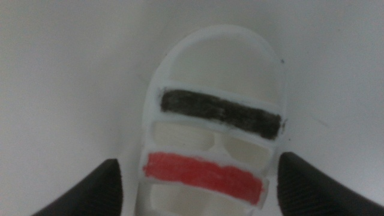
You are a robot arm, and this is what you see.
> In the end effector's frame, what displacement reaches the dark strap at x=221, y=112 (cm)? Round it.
right by 1; up by 4; back by 2
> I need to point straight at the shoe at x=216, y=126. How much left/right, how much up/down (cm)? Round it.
right by 0; up by 3
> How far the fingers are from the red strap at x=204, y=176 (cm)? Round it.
3
